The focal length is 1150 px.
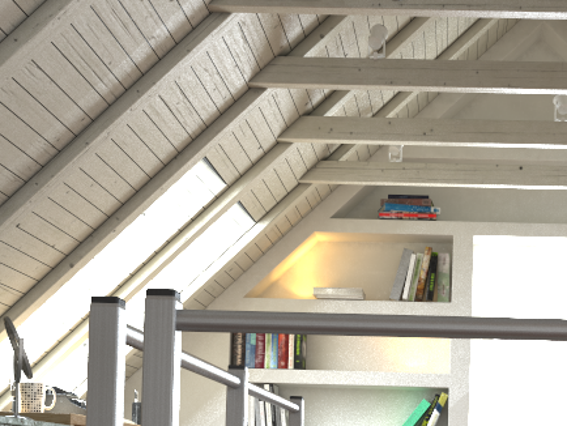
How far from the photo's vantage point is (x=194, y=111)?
375 centimetres

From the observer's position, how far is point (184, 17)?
3.26 metres

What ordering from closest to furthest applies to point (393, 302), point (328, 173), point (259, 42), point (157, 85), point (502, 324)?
1. point (502, 324)
2. point (157, 85)
3. point (259, 42)
4. point (328, 173)
5. point (393, 302)

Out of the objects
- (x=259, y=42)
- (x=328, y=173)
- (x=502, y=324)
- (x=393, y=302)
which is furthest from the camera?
(x=393, y=302)

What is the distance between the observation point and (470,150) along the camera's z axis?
550 centimetres

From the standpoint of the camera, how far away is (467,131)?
14.3 feet

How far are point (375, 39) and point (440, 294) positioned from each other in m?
1.83

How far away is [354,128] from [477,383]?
165 centimetres

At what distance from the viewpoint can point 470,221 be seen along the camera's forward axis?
563cm

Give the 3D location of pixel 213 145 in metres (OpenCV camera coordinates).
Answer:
(-0.22, -0.21, 3.95)

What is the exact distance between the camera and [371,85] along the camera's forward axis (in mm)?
3815

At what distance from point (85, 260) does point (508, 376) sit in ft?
8.22

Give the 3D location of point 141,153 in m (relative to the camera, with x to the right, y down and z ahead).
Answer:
(-0.42, -0.17, 3.70)

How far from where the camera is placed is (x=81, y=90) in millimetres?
3155

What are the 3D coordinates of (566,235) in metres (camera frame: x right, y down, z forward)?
(1.31, 0.09, 5.35)

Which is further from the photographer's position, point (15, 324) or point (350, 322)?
point (15, 324)

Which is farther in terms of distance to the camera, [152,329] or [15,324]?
[15,324]

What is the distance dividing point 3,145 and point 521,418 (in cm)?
329

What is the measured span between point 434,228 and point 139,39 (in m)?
2.56

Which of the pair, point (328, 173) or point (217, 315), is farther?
point (328, 173)

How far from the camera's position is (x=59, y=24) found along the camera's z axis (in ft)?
9.09

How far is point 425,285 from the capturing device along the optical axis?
5458 millimetres

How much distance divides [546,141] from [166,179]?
1.41 m
